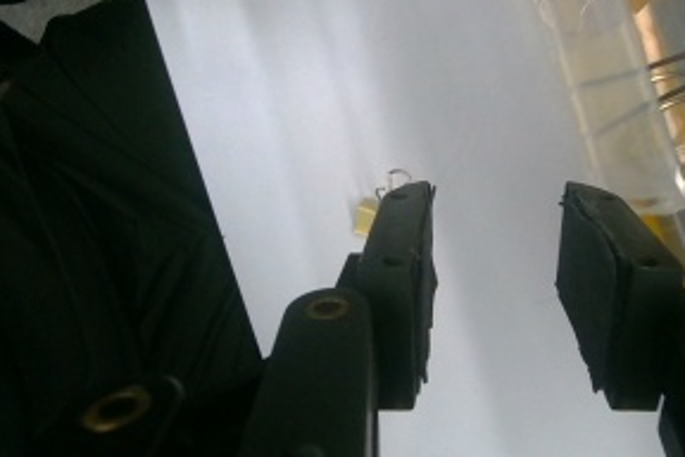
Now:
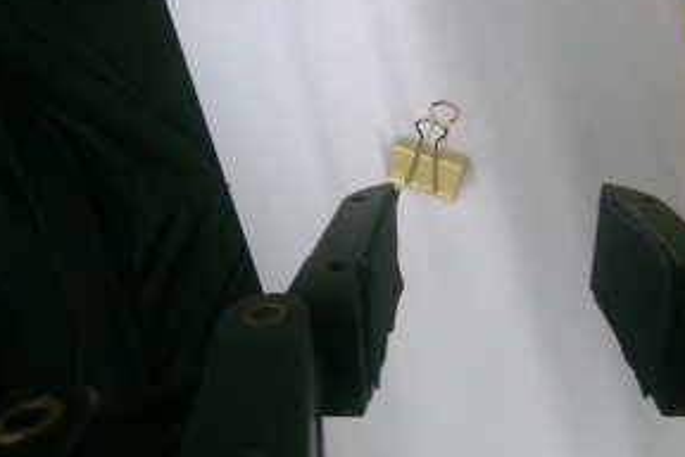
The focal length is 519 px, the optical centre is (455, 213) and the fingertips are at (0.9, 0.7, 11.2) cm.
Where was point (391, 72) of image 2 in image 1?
[357, 146]
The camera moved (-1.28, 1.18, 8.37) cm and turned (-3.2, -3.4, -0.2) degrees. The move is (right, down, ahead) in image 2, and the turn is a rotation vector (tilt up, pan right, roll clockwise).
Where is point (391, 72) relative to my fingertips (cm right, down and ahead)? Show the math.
Match in image 1: (357, 146)
Lens distortion: small
With the camera's turn undone = (357, 146) rotated by (3.2, 3.4, 0.2) degrees = (388, 117)
Disparity in y = 117 - 72 = 45 px
Pixels from centre = 117 - 213 = -96 px
Depth = (focal length * move down - pixels from centre * move ahead) / disparity = (519 * 1.18 - (-96) * 8.37) / 45 = (612.42 - (-803.52)) / 45 = 1415.94 / 45 = 31.5 cm
Right of the camera = (x - centre x) * depth / focal length = (391 - 455) * 31.5 / 519 = -3.9 cm
Down from the camera = (y - centre y) * depth / focal length = (72 - 213) * 31.5 / 519 = -8.6 cm
Offset = (right, down, depth) - fingertips = (-3.9, -8.6, 31.5) - (0.9, 0.7, 11.2) = (-4.8, -9.3, 20.3) cm
Between the fingers? no
